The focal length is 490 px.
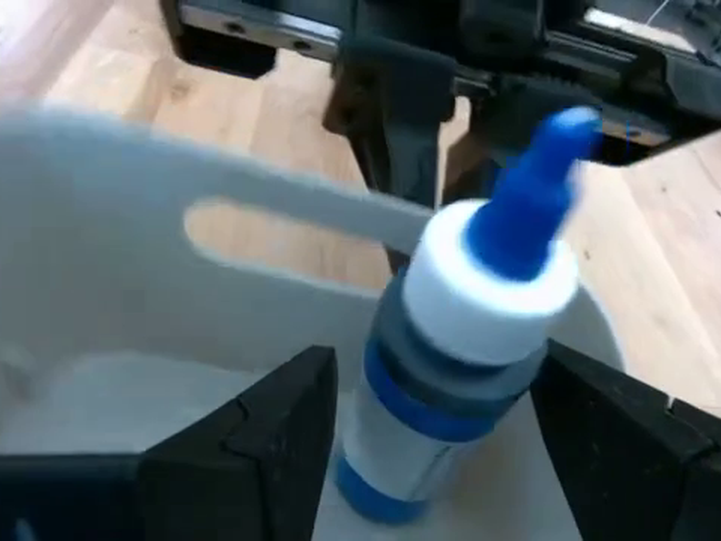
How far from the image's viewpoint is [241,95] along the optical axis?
0.265 metres

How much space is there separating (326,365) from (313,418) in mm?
11

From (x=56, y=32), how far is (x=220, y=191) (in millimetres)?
218

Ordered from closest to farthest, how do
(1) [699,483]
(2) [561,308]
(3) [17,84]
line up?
(1) [699,483] < (2) [561,308] < (3) [17,84]

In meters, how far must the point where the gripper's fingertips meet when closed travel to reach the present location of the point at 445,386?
0.023

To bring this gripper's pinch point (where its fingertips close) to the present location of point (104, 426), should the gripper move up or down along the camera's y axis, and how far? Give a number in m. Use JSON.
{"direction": "down", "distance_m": 0.026}

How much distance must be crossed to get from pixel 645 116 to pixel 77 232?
7.13 inches

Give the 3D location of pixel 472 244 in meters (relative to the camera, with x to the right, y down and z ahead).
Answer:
(0.018, -0.004, 0.078)

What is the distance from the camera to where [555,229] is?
0.071 meters

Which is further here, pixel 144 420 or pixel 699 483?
pixel 144 420

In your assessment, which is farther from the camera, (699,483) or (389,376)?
(389,376)

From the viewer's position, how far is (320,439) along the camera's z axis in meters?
0.088

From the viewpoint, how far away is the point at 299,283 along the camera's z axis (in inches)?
5.32

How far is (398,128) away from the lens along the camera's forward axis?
13.9cm

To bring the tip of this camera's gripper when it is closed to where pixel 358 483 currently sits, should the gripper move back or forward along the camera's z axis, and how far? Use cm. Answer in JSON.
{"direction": "forward", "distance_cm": 2.2}

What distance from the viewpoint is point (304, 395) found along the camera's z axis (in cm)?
7.8

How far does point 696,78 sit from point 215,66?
158 millimetres

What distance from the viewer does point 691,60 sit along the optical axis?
147 millimetres

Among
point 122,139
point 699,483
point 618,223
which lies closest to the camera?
point 699,483

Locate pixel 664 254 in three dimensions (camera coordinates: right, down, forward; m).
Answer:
(0.174, -0.009, 0.267)

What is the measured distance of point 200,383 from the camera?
0.157 meters

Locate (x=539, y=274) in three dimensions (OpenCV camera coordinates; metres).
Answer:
(0.029, 0.001, 0.077)

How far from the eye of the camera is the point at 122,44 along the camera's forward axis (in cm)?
26.9

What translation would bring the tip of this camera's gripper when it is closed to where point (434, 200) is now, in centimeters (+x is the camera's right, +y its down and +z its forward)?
(0.5, -3.9, 3.3)

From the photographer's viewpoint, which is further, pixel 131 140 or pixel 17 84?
pixel 17 84

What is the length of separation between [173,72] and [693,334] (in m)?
0.299

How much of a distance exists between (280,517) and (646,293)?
0.236m
